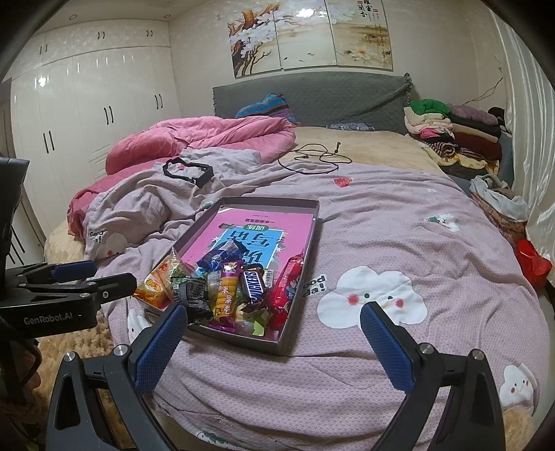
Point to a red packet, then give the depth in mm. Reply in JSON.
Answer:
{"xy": [287, 277], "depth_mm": 257}

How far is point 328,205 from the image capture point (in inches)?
17.74

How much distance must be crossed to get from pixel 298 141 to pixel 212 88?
1.898 metres

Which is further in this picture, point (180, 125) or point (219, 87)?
point (219, 87)

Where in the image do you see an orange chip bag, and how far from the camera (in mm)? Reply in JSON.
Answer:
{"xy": [154, 284], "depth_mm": 266}

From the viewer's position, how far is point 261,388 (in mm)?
183

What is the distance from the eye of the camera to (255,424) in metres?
0.157

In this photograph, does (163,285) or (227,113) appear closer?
(163,285)

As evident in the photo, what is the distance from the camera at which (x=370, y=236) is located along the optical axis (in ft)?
1.144

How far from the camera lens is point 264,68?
1.816 meters

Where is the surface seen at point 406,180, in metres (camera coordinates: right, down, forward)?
(0.409, -0.195, 0.555)

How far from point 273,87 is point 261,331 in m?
2.349

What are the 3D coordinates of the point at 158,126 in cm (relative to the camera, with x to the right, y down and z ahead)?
(-61.7, -61.5, 88.1)

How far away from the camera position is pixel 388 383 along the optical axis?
6.32 inches

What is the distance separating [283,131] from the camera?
102.6 cm

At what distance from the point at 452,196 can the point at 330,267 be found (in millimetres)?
487

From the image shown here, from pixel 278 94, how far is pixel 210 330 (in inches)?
90.55

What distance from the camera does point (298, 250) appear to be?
0.343 m

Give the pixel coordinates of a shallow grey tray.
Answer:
(314, 222)

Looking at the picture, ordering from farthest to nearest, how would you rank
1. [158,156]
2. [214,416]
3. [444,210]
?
1. [158,156]
2. [444,210]
3. [214,416]
